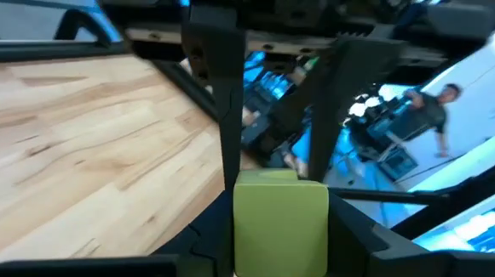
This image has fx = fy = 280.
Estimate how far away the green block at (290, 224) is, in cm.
8.7
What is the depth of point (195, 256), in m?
0.06
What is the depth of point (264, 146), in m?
0.65
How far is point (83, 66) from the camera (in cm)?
48.4
